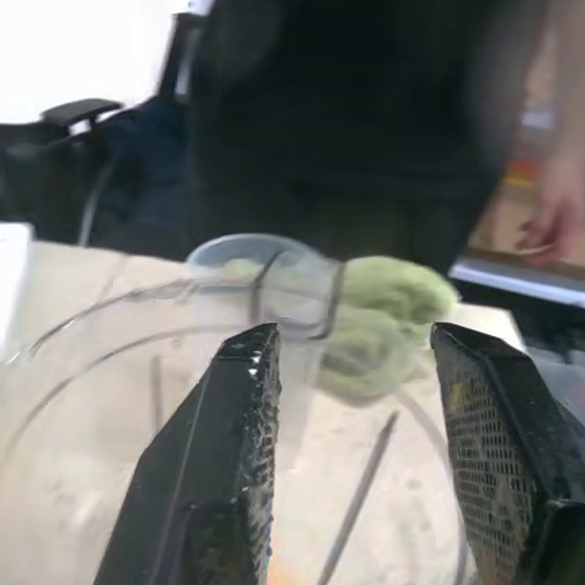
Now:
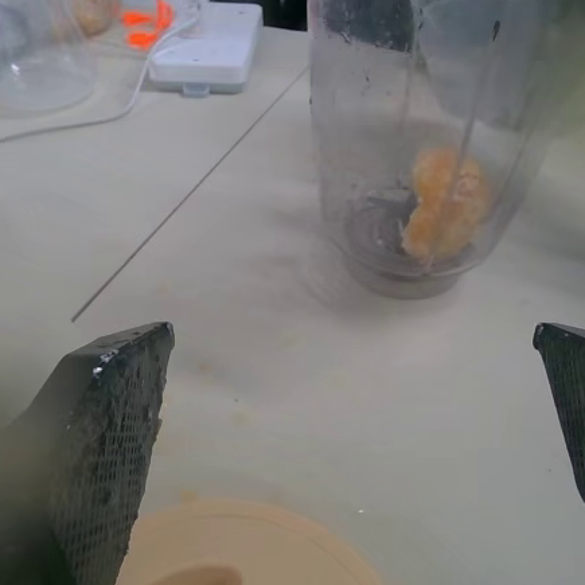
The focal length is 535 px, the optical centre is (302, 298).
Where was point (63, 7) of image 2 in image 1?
out of view
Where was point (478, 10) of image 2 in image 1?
out of view
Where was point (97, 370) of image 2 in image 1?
on the gripper
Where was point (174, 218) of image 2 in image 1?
out of view
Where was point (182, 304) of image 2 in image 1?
out of view
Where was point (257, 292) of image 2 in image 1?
out of view
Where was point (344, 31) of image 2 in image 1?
out of view
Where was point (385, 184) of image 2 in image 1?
out of view
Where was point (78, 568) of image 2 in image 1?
on the gripper
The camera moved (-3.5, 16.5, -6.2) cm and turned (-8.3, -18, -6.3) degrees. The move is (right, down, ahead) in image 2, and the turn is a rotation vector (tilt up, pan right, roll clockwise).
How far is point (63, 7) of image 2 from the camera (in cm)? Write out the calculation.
Match in image 1: out of view, so can't triangulate
Depth ≈ 54.3 cm
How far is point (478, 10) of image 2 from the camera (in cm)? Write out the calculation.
Match in image 1: out of view, so can't triangulate
Depth ≈ 17.2 cm
